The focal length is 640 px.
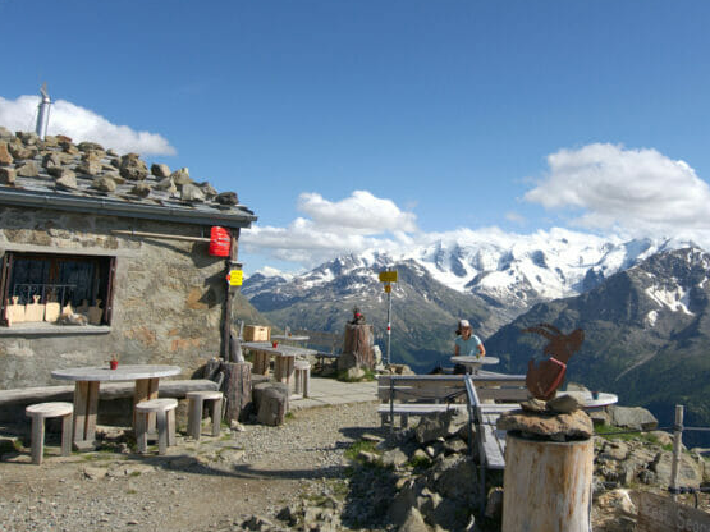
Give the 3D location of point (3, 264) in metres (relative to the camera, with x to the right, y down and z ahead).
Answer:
(-5.99, -0.05, 11.75)

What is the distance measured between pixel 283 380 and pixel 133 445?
16.6 feet

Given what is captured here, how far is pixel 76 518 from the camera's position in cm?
792

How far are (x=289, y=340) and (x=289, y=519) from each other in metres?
15.2

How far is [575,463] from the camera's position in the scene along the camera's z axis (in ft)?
17.5

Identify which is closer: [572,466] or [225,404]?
[572,466]

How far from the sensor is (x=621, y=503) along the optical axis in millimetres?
6893

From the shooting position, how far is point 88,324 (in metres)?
12.6

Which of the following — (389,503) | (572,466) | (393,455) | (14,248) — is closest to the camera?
(572,466)

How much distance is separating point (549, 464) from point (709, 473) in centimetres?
558

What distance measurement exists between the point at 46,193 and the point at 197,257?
2944 millimetres

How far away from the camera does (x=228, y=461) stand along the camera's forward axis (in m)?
10.3

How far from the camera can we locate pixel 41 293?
12.5 metres

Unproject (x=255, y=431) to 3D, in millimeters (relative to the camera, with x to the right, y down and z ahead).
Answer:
(-1799, 3079, 12296)

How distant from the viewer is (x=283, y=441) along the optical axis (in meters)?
11.7

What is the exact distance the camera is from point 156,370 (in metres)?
11.0

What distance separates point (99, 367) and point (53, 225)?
273cm

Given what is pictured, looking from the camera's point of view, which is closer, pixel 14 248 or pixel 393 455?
pixel 393 455

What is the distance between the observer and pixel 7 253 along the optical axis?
38.7 ft

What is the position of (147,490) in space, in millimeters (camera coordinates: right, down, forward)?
(-2708, 2981, 8980)

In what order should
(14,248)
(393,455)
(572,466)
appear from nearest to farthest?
1. (572,466)
2. (393,455)
3. (14,248)

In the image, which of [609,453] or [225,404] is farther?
[225,404]

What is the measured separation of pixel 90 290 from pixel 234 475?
17.3 feet
